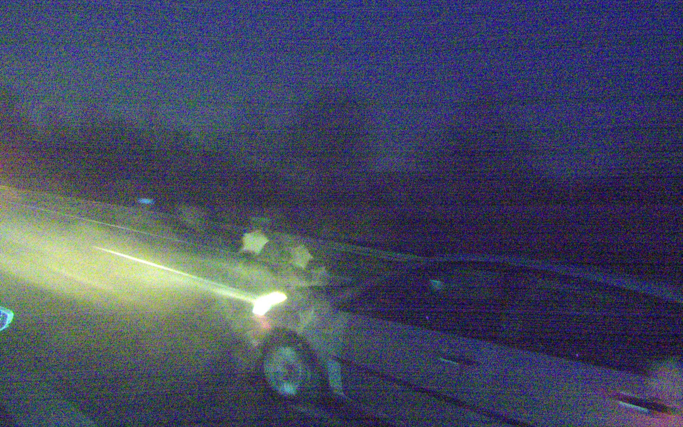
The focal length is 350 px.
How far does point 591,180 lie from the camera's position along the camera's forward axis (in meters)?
19.0

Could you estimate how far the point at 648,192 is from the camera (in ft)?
53.8

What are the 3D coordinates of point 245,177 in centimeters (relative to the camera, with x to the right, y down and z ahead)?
(-693, -312, 2498)

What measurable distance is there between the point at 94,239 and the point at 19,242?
250cm

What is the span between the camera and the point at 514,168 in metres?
16.6

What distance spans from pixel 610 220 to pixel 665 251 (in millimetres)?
2217

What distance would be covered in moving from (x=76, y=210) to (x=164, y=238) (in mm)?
15185

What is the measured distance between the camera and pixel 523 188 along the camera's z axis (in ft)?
64.3

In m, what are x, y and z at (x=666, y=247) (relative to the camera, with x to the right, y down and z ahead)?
(11.87, 0.87, 12.87)

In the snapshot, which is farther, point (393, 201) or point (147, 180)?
point (147, 180)

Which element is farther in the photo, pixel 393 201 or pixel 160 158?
pixel 160 158

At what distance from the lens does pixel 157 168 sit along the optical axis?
30598mm

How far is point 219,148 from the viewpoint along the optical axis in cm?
2741

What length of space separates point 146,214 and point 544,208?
2271 cm

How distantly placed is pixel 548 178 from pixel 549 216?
2.06 metres

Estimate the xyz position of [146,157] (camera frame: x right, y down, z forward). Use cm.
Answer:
(-1864, -594, 3325)

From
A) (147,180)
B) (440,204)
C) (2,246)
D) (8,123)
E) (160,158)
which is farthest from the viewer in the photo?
(8,123)

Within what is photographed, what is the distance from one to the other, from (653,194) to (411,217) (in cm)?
1078

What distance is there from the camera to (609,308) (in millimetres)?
1974

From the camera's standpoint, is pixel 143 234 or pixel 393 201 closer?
pixel 143 234

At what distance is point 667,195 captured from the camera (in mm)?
14061

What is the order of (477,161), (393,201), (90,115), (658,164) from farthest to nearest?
1. (90,115)
2. (393,201)
3. (477,161)
4. (658,164)

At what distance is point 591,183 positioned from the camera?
58.4ft
